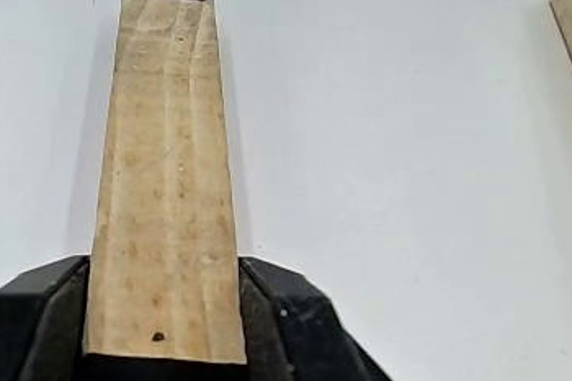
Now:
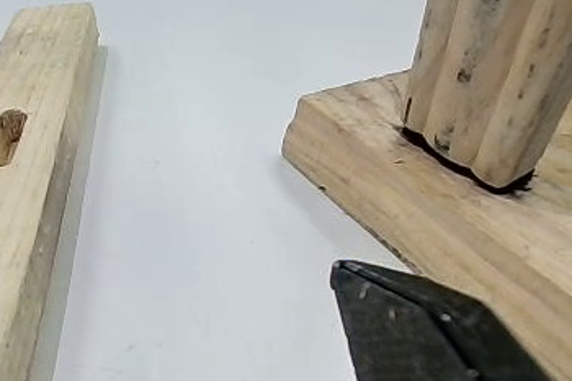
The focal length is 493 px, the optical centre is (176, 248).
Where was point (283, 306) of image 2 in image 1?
out of view
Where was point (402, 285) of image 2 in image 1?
on the gripper
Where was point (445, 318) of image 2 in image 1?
on the gripper
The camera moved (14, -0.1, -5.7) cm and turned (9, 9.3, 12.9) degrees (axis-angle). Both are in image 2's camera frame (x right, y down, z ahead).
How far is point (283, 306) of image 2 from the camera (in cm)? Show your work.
Match in image 1: out of view, so can't triangulate
Depth ≈ 15.0 cm
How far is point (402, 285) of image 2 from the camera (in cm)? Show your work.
Match in image 1: it moves with the camera, so can't triangulate
Depth ≈ 7.7 cm
